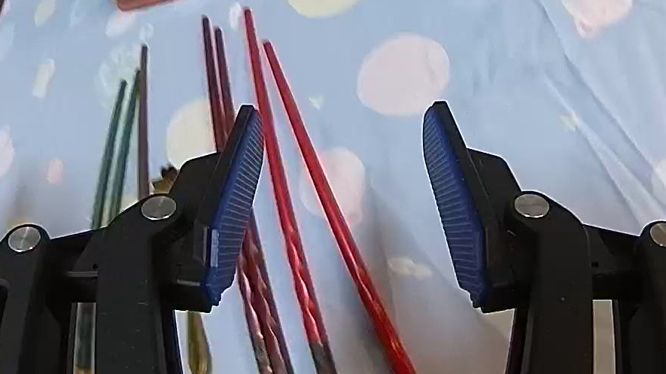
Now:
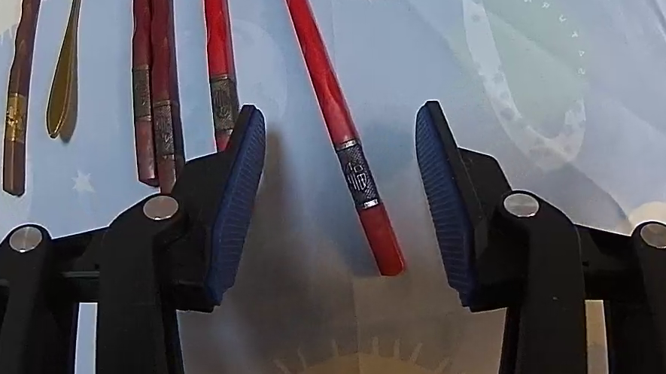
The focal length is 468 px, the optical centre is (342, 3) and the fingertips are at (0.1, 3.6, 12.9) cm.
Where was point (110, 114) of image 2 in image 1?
[238, 363]
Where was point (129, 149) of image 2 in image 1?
out of view
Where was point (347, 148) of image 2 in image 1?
out of view
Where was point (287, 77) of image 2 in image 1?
[364, 339]
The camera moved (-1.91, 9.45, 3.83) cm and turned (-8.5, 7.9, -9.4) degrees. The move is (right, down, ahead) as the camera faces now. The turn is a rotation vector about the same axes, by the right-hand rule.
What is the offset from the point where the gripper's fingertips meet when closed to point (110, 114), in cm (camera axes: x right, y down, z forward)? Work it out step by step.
Same point in image 1: (238, 363)
Lens distortion: too large to triangulate
Estimated depth ≈ 14.5 cm
Right of the camera ≈ -8.1 cm
Down from the camera ≈ 3.9 cm
Offset = (right, down, depth) − fingertips = (-8.1, 3.9, 14.5) − (0.1, 3.6, 12.9) = (-8.2, 0.3, 1.6) cm
Between the fingers? no
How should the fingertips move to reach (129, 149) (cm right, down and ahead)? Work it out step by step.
Same point in image 1: out of view, so can't triangulate
Estimated depth ≈ 13.8 cm
Right of the camera ≈ -7.0 cm
Down from the camera ≈ 4.8 cm
Offset = (right, down, depth) − fingertips = (-7.0, 4.8, 13.8) − (0.1, 3.6, 12.9) = (-7.1, 1.2, 0.9) cm
Between the fingers? no
